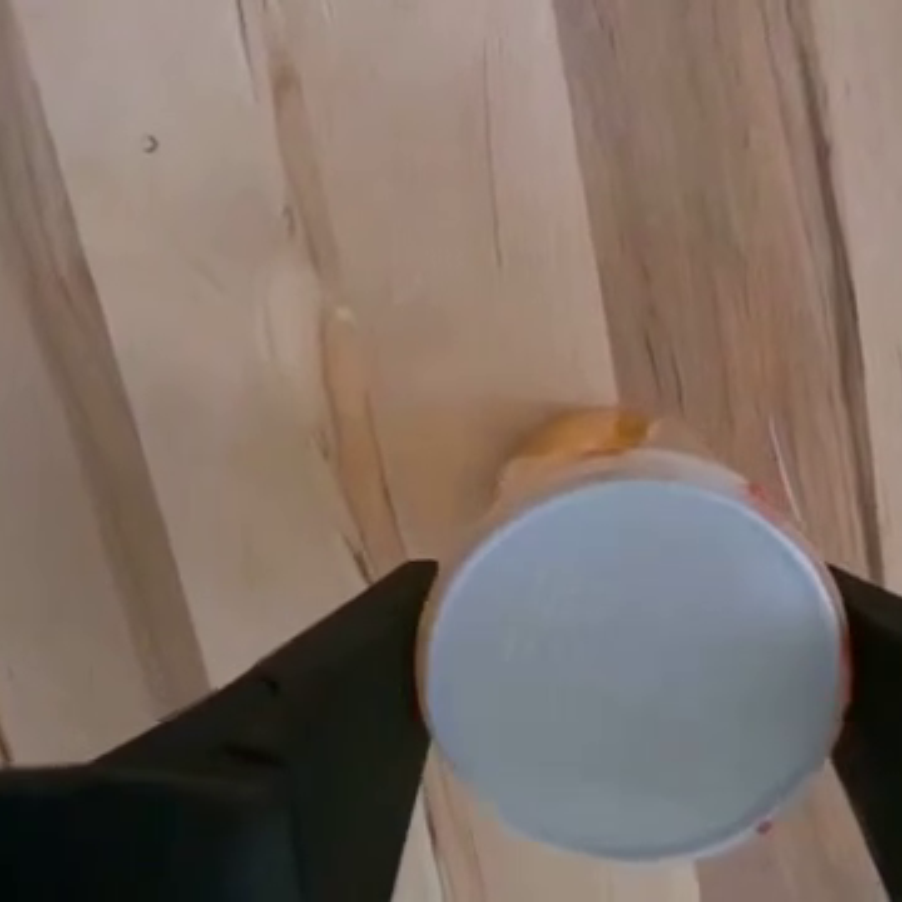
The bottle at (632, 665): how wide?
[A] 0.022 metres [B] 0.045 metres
[B]
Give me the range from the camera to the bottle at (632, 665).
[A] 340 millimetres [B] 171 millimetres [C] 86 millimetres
[C]
